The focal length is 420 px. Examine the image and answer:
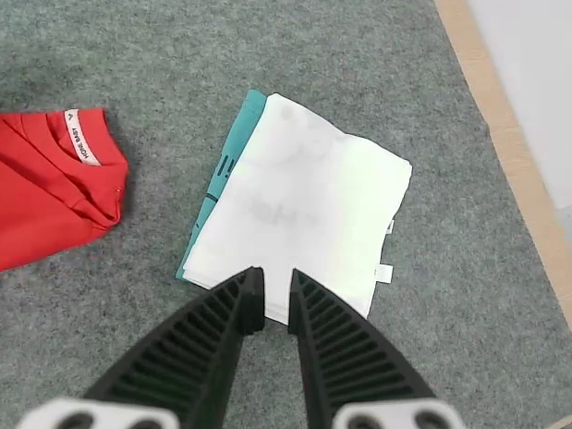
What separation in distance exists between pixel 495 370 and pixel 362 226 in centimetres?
19.1

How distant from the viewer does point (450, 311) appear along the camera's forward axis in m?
0.38

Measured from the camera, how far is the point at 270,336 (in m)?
0.33

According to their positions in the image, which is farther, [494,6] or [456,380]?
[494,6]

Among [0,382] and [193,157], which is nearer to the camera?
[0,382]

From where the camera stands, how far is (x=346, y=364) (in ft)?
0.30

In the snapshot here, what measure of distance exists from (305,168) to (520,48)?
1.053 feet

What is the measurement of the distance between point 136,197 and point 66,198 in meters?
0.05

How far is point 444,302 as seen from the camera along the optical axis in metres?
0.38

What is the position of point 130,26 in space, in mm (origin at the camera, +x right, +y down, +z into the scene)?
(-138, -167, 373)

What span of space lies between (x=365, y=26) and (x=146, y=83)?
0.24 metres

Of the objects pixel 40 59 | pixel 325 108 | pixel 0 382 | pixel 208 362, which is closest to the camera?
pixel 208 362

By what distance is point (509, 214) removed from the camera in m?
0.43

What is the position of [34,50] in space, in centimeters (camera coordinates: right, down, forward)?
(-20.5, -13.4, 34.2)

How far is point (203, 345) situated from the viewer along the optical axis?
0.10 metres

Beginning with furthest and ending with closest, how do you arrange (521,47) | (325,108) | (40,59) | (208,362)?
1. (521,47)
2. (325,108)
3. (40,59)
4. (208,362)

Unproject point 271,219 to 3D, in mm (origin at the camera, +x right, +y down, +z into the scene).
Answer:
(-11, 4, 321)

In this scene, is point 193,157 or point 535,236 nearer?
point 193,157

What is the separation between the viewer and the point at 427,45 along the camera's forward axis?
467 mm

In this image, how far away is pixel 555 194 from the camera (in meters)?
0.46

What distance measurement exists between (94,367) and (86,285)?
58 millimetres

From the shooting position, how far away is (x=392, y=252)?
0.38 m

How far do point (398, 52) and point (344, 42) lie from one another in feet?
0.21
